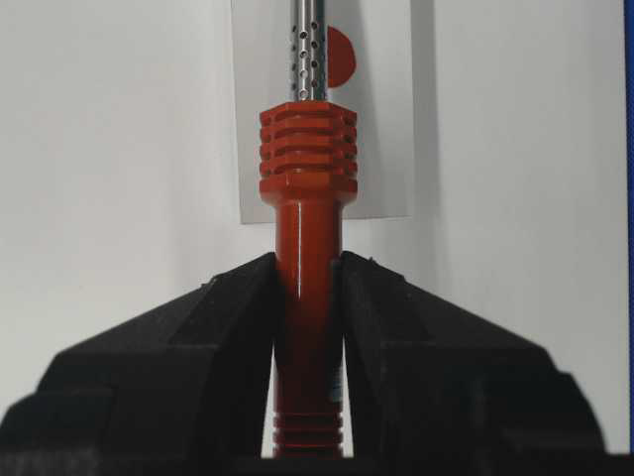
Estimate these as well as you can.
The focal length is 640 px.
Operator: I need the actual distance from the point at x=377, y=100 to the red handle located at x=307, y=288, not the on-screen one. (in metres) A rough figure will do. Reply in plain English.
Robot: A straight line from the point at x=377, y=100 to the red handle located at x=307, y=288 would be 0.08 m long.
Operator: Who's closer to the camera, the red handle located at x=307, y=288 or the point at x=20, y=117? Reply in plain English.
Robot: Checking the red handle located at x=307, y=288 against the point at x=20, y=117, the one with less depth is the red handle located at x=307, y=288.
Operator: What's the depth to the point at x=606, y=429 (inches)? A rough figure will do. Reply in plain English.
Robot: Looking through the camera, the point at x=606, y=429 is about 9 in away.
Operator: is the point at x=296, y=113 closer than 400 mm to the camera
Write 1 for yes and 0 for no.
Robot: 1
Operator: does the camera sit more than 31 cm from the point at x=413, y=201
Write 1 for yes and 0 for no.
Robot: 0
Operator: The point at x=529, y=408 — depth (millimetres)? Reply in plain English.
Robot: The point at x=529, y=408 sits 71 mm from the camera.
